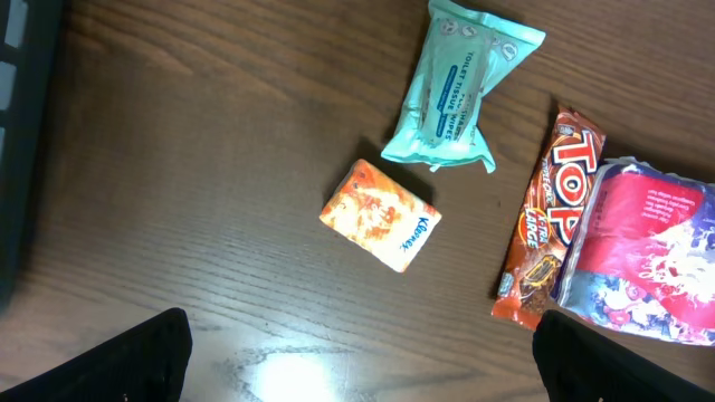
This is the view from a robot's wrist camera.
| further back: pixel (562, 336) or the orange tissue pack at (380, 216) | orange tissue pack at (380, 216) |
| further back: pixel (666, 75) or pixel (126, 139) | pixel (666, 75) |
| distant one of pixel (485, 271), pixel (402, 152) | pixel (485, 271) |
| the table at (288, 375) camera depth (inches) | 11.4 |
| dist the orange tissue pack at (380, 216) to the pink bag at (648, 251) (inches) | 7.5 |
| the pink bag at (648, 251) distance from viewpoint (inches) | 10.0 |
